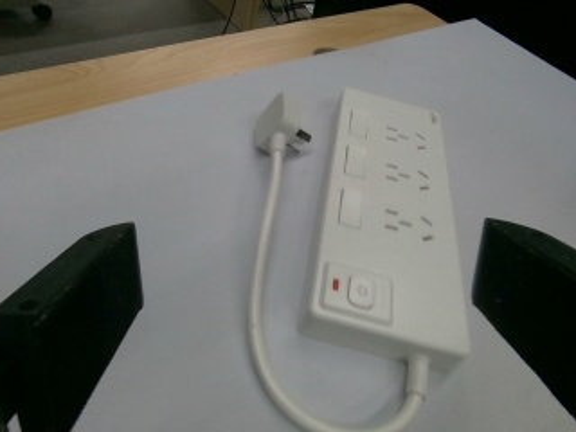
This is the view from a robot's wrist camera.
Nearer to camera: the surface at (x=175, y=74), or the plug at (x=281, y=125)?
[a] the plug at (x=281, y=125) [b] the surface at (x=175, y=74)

a

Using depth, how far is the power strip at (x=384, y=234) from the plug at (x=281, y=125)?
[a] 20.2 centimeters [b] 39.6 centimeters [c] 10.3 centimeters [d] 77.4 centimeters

c

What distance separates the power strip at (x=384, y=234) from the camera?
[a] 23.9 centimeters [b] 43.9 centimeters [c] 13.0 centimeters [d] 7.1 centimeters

a

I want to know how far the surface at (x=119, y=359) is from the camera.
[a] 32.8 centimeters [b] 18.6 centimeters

b

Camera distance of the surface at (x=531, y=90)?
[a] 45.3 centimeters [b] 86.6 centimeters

a

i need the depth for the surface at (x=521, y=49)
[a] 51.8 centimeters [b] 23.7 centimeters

a

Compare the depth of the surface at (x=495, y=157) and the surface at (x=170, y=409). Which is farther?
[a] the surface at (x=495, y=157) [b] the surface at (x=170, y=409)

a

